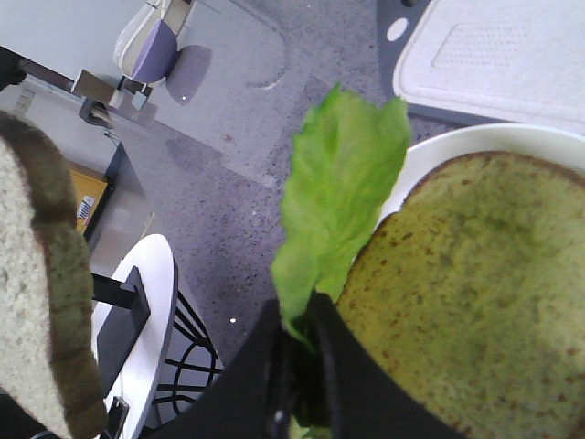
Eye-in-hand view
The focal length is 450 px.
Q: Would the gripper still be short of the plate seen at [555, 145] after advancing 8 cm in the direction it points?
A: No
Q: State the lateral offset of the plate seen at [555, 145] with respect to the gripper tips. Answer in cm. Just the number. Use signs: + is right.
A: 8.5
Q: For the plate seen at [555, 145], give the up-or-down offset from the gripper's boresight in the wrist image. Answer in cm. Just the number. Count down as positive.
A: -3.7
